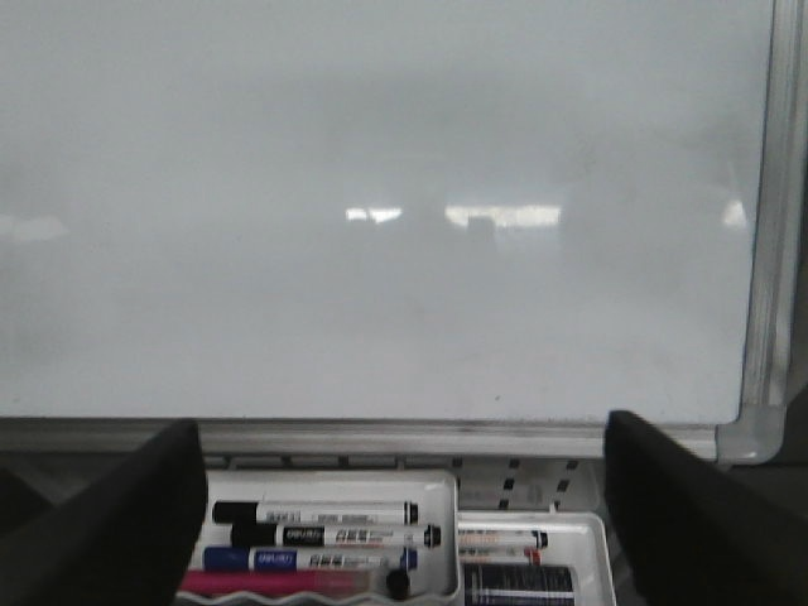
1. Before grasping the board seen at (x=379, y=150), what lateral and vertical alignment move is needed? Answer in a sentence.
It needs 0.5 inches left and 1.2 inches up.
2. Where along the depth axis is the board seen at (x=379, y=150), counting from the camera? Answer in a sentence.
It's 11.1 inches away.
